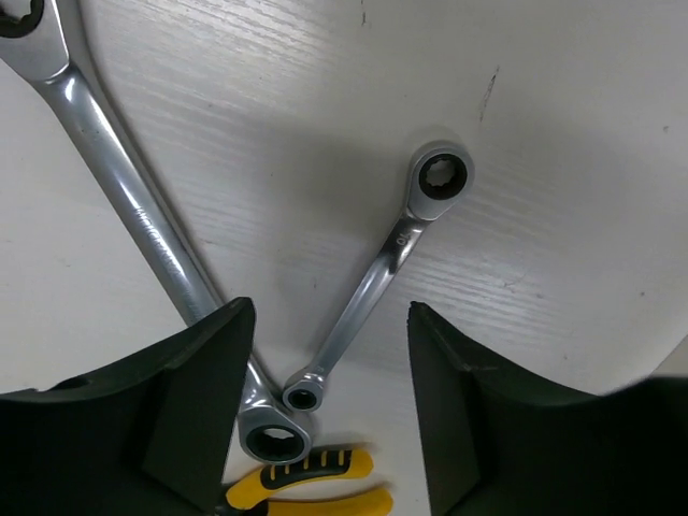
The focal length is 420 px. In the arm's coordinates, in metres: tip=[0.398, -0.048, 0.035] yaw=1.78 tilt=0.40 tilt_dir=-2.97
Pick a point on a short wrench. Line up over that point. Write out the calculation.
Short wrench: pixel (382, 282)
Where the gripper would land: (328, 278)
Error right in the image ~ 0.021 m
Error up in the image ~ 0.000 m
Image right, in the arm's axes = (cos(yaw), sin(yaw)) = (cos(1.78), sin(1.78)) = (-0.208, 0.978)
Image up, in the arm's axes = (-sin(yaw), cos(yaw)) = (-0.978, -0.208)
Move = error right * image right + error up * image up = 0.021 * (-0.208, 0.978) + 0.000 * (-0.978, -0.208) = (-0.004, 0.021) m
Goal = tip + move = (0.398, -0.048) + (-0.004, 0.021) = (0.394, -0.027) m
Distance to move = sqrt((-0.004)**2 + 0.021**2) = 0.021 m
Lined up before moving (within 0.02 m)? 0.021 >= 0.02, so no
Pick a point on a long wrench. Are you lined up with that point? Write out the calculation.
Long wrench: pixel (141, 230)
Where the gripper would land: (328, 278)
Error right in the image ~ -0.069 m
Error up in the image ~ 0.022 m
Image right, in the arm's axes = (cos(yaw), sin(yaw)) = (cos(1.78), sin(1.78)) = (-0.208, 0.978)
Image up, in the arm's axes = (-sin(yaw), cos(yaw)) = (-0.978, -0.208)
Move = error right * image right + error up * image up = -0.069 * (-0.208, 0.978) + 0.022 * (-0.978, -0.208) = (-0.007, -0.072) m
Goal = tip + move = (0.398, -0.048) + (-0.007, -0.072) = (0.391, -0.120) m
Distance to move = sqrt((-0.007)**2 + (-0.072)**2) = 0.072 m
Lined up (within 0.02 m)? 0.072 >= 0.02, so no
